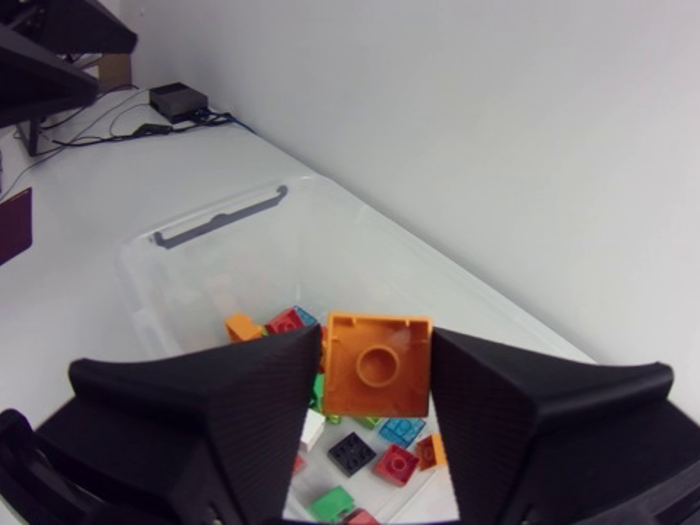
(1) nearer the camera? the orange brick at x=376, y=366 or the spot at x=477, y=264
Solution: The closer one is the orange brick at x=376, y=366.
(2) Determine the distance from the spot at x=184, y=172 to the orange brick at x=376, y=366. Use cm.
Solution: Straight line: 61.8 cm.
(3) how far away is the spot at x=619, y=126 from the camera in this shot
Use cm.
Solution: 26.3 cm.
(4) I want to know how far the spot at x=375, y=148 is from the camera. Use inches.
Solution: Its depth is about 21.2 in.
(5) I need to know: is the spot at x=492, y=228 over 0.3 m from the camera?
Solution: yes
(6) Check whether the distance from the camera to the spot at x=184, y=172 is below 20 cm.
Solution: no
